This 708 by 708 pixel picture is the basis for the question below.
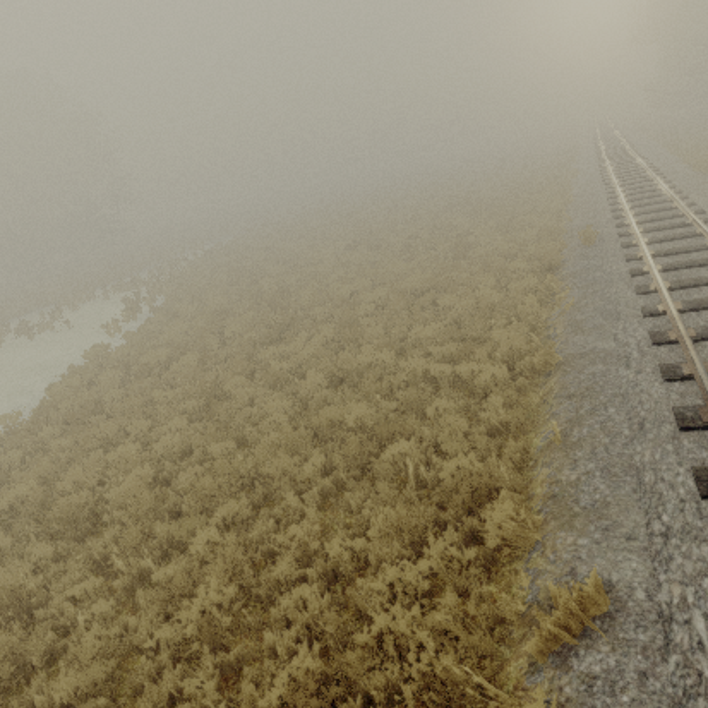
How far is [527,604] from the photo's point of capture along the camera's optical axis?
17.8ft

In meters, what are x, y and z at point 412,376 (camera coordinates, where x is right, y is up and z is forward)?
(1.19, -0.39, 10.80)

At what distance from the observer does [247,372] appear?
45.2 feet

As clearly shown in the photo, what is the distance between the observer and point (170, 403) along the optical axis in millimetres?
13323

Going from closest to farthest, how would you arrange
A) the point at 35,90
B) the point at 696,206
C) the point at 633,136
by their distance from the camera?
the point at 696,206
the point at 633,136
the point at 35,90

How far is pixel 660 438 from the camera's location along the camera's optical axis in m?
6.35

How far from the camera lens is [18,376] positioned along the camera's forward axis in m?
22.5

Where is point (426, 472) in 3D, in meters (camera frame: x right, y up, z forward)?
(1.06, -1.62, 7.92)

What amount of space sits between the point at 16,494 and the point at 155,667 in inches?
217

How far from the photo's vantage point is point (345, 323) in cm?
1427

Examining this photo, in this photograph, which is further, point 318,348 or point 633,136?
point 633,136

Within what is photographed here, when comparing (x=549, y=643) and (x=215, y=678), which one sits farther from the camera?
(x=215, y=678)

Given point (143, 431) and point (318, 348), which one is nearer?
point (143, 431)

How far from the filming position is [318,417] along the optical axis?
33.6ft

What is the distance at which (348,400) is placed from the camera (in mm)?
10653

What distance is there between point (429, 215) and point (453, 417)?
811 inches

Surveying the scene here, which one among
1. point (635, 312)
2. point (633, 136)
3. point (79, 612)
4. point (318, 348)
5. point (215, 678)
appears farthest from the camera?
point (633, 136)
